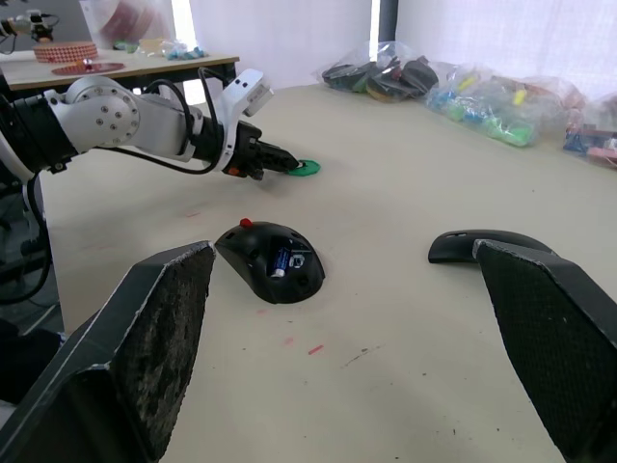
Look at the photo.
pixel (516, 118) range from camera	564 mm
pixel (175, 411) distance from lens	72 mm
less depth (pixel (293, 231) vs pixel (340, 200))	Pixel (293, 231)
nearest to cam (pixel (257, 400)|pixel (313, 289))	Pixel (257, 400)
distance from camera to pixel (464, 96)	657 mm
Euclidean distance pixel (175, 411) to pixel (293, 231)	249 mm
